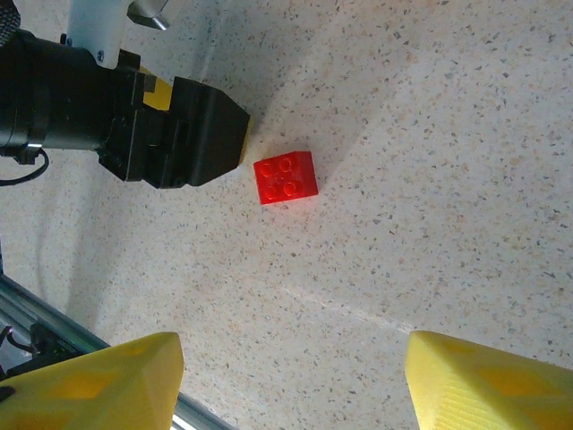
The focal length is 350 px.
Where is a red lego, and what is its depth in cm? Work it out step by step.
Location: (285, 176)
Endpoints: (256, 182), (314, 172)
Span in the image = √((314 - 256)² + (182 - 172)²) = 59 px
True span ≈ 4.2 cm
Distance from the camera = focal length · true span / span in the image = 350 · 4.2 / 59 = 24.9 cm
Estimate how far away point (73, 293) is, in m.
0.468
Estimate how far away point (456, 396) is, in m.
0.068
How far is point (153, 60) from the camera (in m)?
0.321
